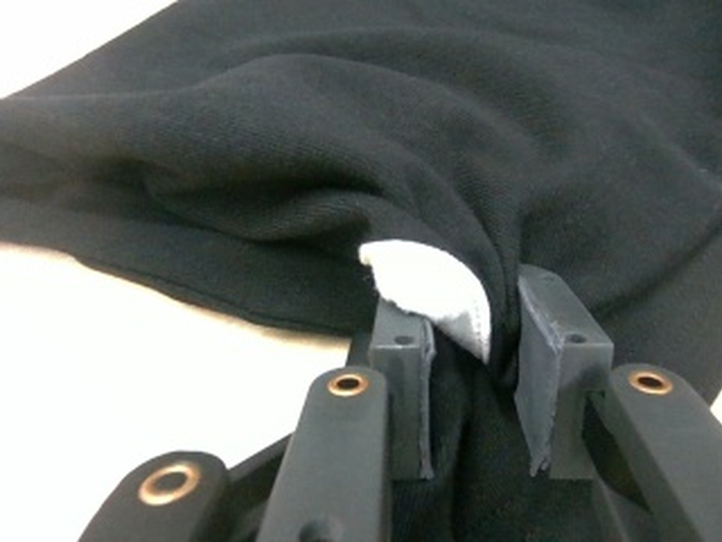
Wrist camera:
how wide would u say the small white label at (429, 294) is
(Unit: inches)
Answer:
0.5 in
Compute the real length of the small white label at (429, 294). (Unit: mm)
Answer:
30 mm
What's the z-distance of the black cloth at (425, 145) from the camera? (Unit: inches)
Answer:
5.5 in
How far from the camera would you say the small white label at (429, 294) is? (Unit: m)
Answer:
0.094 m
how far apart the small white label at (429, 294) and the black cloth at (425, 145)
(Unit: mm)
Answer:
62 mm
